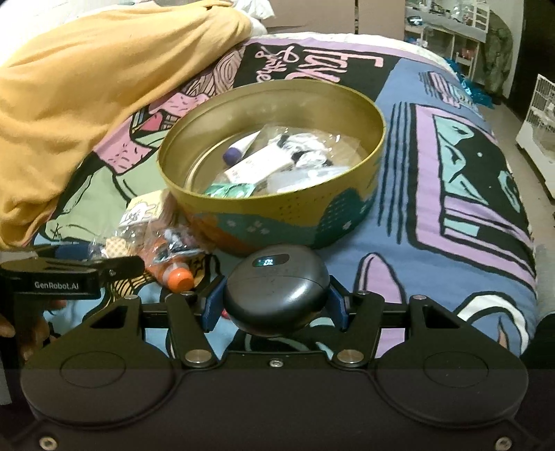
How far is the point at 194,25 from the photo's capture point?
537 millimetres

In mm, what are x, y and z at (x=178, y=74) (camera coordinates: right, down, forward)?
(-250, -372, 561)

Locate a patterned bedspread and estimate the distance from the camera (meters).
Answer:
(450,194), 0.279 meters

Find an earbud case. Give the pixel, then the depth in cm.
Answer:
[278,295], 10.9 cm

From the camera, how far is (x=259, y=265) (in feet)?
0.412

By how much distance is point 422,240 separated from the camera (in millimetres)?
248

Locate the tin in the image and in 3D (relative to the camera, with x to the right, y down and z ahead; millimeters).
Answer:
(278, 222), at (2, 3, 224)

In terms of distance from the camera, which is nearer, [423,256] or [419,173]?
[423,256]

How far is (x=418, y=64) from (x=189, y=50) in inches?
25.58

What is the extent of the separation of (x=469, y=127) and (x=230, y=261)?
1.568 feet

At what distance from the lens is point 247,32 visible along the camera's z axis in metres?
0.774

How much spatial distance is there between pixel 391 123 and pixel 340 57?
1.255 ft

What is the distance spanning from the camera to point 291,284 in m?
0.113

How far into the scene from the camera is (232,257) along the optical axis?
0.891 ft

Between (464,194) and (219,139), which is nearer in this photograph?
(464,194)

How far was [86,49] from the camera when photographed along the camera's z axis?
36.0 centimetres

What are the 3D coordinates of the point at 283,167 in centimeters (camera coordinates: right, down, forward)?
(0.9, -5.8, 28.9)

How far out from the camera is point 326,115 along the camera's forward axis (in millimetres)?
366

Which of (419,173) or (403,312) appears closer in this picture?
(403,312)

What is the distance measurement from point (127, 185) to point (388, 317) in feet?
1.326
